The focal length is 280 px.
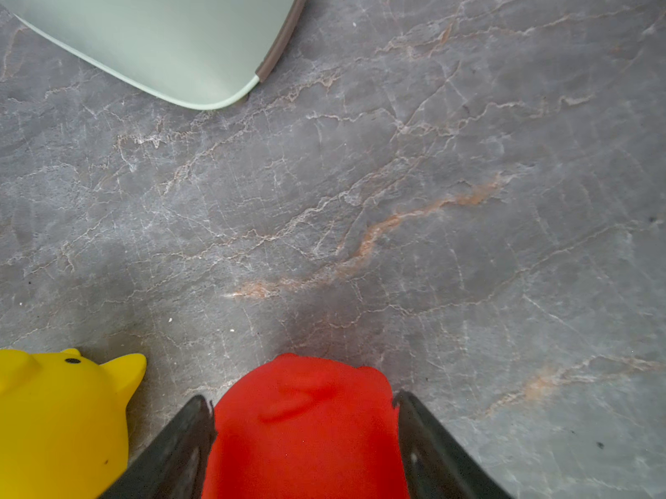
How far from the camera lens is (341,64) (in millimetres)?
174

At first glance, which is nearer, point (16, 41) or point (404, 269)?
point (404, 269)

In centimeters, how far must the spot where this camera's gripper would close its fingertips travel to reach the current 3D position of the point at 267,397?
1.7

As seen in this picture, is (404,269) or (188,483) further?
(404,269)

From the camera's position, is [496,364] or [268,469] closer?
[268,469]

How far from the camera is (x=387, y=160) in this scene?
17.0cm

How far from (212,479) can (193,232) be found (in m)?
0.139

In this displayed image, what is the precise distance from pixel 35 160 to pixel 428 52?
0.296m

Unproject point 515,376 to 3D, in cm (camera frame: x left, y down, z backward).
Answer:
(-9.6, 6.3, -16.2)

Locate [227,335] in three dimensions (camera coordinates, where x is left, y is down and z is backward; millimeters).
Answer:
(71, 53, -179)

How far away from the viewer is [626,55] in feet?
0.524

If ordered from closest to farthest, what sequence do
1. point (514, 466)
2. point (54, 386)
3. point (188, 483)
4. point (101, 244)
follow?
1. point (188, 483)
2. point (54, 386)
3. point (514, 466)
4. point (101, 244)

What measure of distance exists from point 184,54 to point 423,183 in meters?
0.145

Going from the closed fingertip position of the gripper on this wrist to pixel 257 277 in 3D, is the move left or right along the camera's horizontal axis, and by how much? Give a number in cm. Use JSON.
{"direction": "left", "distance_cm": 3.9}

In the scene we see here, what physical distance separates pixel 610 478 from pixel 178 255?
0.876 ft

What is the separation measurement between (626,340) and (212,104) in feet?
0.822

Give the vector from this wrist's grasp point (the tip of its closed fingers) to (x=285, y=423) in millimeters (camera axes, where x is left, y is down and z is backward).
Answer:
(6, 5, 0)

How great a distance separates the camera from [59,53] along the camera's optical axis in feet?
0.642

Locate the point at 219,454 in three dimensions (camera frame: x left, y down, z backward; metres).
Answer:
(0.038, 0.063, -0.089)

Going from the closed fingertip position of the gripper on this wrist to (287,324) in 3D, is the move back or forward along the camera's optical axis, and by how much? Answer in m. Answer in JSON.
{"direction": "forward", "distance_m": 0.080}

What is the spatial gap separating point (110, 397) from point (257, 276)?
0.359ft

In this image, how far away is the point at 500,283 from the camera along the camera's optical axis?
0.164 meters

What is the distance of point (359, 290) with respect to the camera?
171 millimetres

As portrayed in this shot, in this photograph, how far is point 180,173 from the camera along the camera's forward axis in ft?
0.603

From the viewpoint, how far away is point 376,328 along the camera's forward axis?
170 mm

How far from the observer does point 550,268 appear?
0.162 m

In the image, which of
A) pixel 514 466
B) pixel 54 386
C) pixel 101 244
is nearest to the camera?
pixel 54 386
